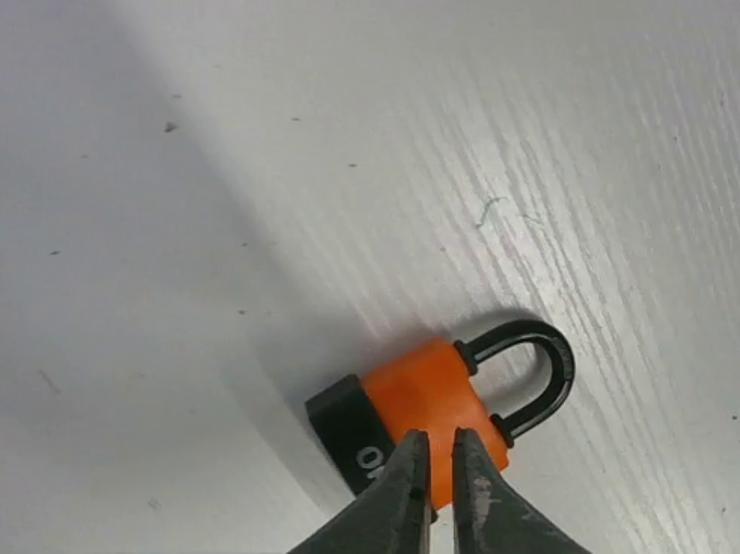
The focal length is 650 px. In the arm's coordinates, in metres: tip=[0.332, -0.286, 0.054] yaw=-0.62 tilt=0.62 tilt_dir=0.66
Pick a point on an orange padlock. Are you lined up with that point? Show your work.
Orange padlock: pixel (427, 399)
Going straight down, the gripper lands at: (427, 408)
Offset right in the picture ≈ 0.000 m
Offset up in the picture ≈ 0.002 m
Picture right, in the arm's axes = (cos(yaw), sin(yaw)) = (cos(-0.62), sin(-0.62)) = (0.814, -0.581)
Picture up, in the arm's axes = (-sin(yaw), cos(yaw)) = (0.581, 0.814)
Move = offset right × picture right + offset up × picture up = 0.000 × (0.814, -0.581) + 0.002 × (0.581, 0.814) = (0.001, 0.002) m
Target = tip + move = (0.332, -0.286) + (0.001, 0.002) = (0.333, -0.284) m
Length of the move = √(0.001² + 0.002²) = 0.002 m
Lined up (within 0.02 m)? 0.002 < 0.02, so yes
